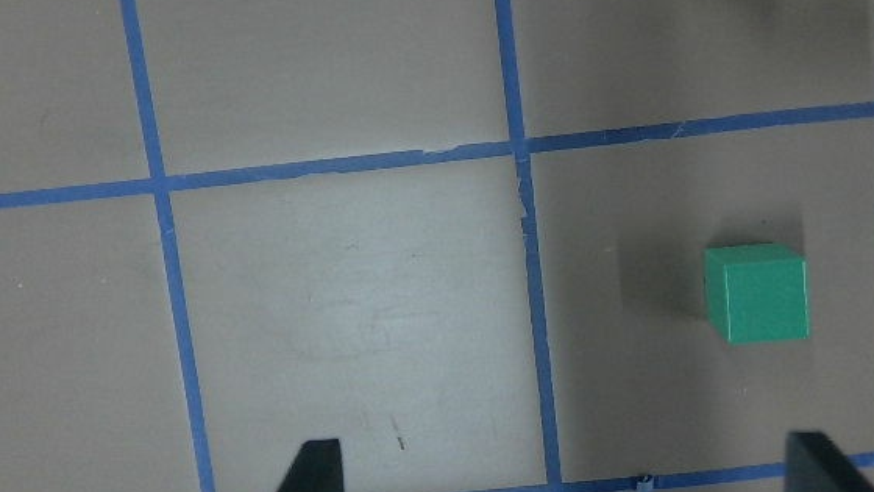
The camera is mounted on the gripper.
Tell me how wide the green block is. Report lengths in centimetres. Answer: 5.8
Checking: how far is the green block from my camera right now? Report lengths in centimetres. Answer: 42.3
